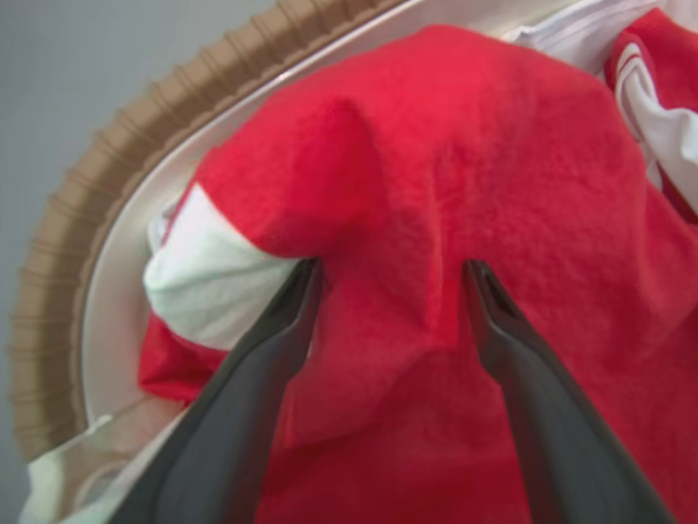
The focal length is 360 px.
Of the point at <657, 20> and the point at <16, 139>, the camera is closer to the point at <657, 20>.
The vector from the point at <527, 37> to the point at <657, 20> has a length of 5.3 cm.
Along the camera's viewing axis, the point at <150, 118> is 8.3 cm out.
The scene depth at the point at <367, 44> is 9.0 cm.
From the camera's viewpoint, the farther of the point at <201, 30> and the point at <527, 37> is the point at <201, 30>.
The Euclidean distance from the point at <16, 139> to the point at <201, 30> measures 14.4 cm.
The scene depth at the point at <603, 69> is 12.5 cm.
